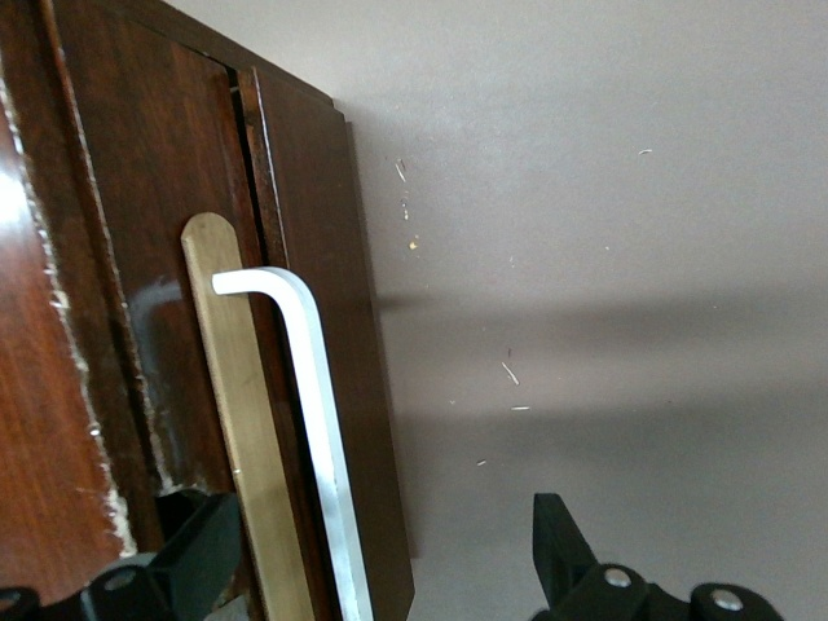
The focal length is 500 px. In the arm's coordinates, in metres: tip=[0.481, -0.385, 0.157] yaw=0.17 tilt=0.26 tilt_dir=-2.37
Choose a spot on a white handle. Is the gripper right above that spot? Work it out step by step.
White handle: at (277, 283)
Where the gripper would land: (457, 354)
Gap right in the picture ~ -0.038 m
Gap up in the picture ~ 0.072 m
Picture right, in the arm's axes = (cos(yaw), sin(yaw)) = (cos(0.17), sin(0.17)) = (0.986, 0.169)
Picture up, in the arm's axes = (-sin(yaw), cos(yaw)) = (-0.169, 0.986)
Move = gap right * picture right + gap up * picture up = -0.038 * (0.986, 0.169) + 0.072 * (-0.169, 0.986) = (-0.050, 0.065) m
Goal = tip + move = (0.481, -0.385) + (-0.050, 0.065) = (0.431, -0.320) m
Distance to move = sqrt((-0.050)**2 + 0.065**2) = 0.082 m
Lined up (within 0.02 m)? 0.082 >= 0.02, so no
